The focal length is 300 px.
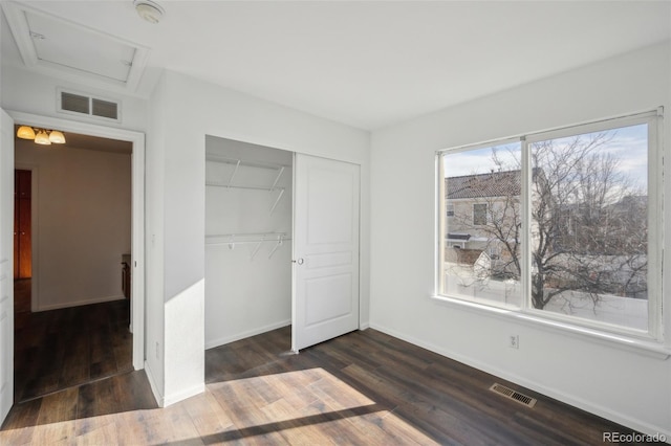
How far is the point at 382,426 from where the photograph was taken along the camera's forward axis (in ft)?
6.96

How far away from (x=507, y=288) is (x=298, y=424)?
7.08 feet

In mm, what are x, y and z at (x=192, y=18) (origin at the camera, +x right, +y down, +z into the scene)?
(-840, -1203, 1777)

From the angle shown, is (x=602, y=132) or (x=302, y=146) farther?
(x=302, y=146)

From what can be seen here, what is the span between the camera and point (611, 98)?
2201 mm

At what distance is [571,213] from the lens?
2.46m

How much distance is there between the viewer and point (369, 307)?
4051 mm

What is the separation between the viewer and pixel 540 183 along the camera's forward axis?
262cm

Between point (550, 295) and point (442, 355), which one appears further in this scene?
point (442, 355)

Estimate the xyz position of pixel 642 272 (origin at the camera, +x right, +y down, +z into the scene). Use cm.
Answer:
(217, 35, 214)

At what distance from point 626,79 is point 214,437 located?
376cm

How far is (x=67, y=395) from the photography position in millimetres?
2424

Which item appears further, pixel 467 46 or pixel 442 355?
pixel 442 355

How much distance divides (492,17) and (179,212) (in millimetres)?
2497

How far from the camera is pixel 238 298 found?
3586 millimetres

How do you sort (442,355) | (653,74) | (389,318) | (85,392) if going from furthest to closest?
(389,318)
(442,355)
(85,392)
(653,74)

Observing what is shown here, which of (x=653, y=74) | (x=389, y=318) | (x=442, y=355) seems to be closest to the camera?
(x=653, y=74)

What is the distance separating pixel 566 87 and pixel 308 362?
331 cm

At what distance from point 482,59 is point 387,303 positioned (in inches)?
109

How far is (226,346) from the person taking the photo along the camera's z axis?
341 centimetres

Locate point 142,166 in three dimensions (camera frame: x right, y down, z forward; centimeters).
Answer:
(-182, -53, 284)

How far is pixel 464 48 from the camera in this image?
6.81ft

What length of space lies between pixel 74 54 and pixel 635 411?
4.68 meters
